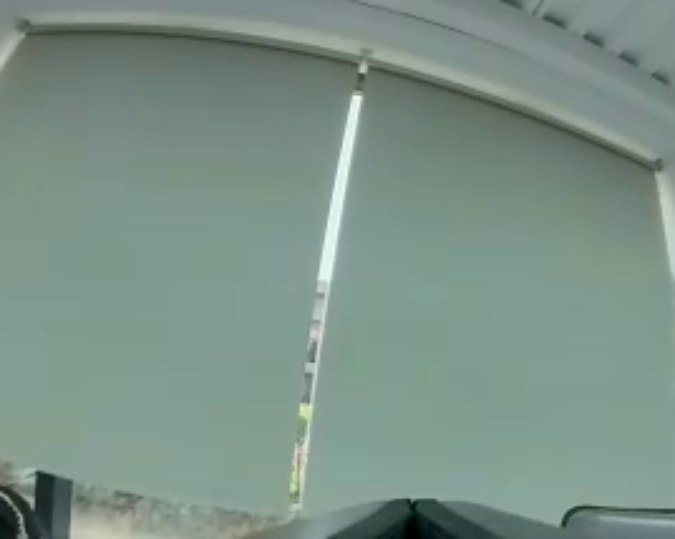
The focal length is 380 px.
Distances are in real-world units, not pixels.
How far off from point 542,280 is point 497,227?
0.298m

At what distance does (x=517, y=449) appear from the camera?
1.199 metres

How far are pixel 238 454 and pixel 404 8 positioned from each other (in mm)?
1913

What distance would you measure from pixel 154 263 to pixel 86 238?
28.9cm

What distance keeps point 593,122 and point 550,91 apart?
1.015ft

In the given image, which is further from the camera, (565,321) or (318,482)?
(565,321)

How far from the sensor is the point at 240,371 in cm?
120.8

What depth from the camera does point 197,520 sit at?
1177mm

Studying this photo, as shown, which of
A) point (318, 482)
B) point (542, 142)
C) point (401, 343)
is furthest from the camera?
point (542, 142)

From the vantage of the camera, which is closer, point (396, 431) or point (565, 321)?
point (396, 431)

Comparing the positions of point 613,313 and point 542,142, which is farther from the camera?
point 542,142

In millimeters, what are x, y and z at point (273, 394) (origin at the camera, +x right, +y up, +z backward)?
(-215, -397, -1194)

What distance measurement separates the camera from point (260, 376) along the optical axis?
1.209 metres

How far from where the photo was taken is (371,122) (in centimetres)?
159.7

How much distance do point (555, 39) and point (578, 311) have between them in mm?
1353

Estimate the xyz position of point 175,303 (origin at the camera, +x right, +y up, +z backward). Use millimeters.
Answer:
(-545, -105, -1258)

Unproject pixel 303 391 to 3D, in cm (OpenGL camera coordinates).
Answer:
(-11.8, -39.5, -120.7)

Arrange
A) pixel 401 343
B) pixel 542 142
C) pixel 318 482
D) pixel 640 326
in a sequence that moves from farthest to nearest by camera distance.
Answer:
pixel 542 142
pixel 640 326
pixel 401 343
pixel 318 482

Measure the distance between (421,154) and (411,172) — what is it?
110mm

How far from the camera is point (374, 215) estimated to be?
1448mm

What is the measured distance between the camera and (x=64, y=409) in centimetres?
110.1

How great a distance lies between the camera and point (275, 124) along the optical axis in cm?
153.2

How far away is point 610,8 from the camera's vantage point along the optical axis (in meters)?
1.409
